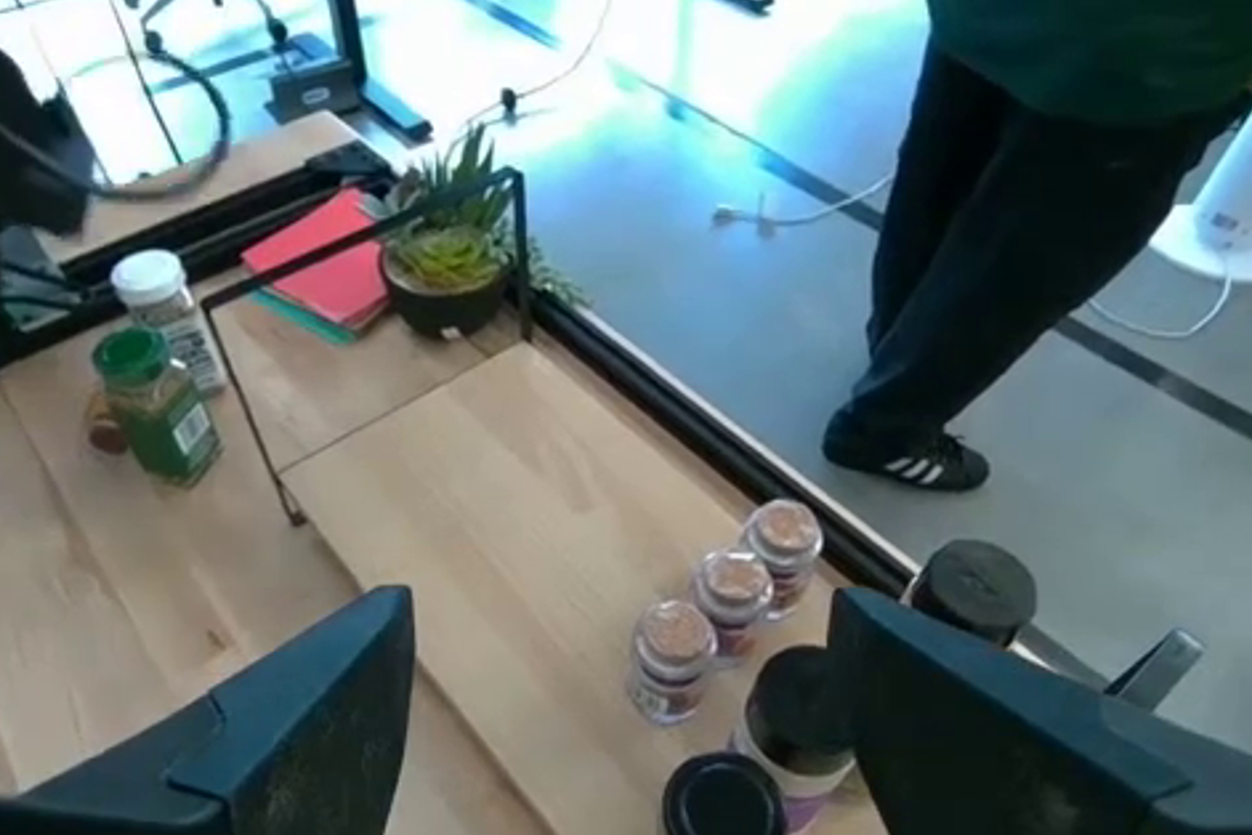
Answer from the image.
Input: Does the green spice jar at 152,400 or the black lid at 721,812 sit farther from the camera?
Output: The green spice jar.
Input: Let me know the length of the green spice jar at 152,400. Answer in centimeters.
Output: 11 centimeters.
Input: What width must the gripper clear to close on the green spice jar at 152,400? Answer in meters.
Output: 0.05 meters.
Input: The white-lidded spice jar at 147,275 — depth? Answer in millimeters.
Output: 564 millimeters.
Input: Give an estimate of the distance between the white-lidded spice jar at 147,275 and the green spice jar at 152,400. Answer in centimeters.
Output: 9 centimeters.
